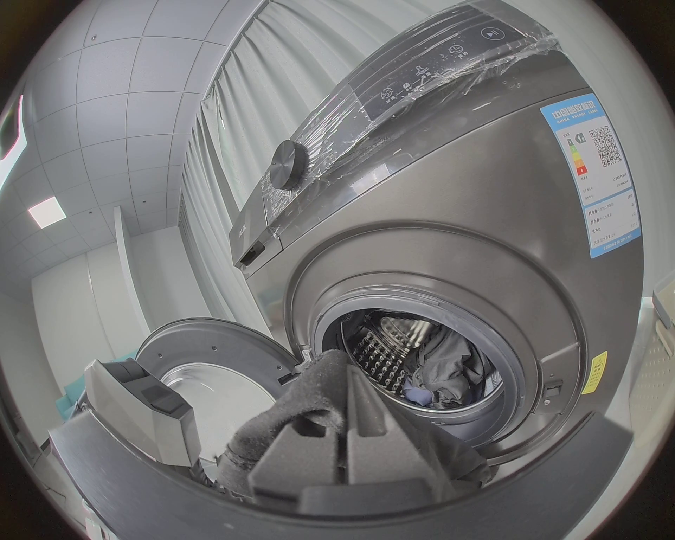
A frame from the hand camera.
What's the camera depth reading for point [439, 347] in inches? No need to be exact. 14 inches
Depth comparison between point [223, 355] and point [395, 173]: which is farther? Point [223, 355]
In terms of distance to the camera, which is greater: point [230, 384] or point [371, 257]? Point [230, 384]
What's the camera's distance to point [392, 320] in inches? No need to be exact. 22 inches
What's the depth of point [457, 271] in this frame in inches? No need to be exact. 6 inches
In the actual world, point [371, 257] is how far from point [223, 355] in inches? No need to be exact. 13 inches
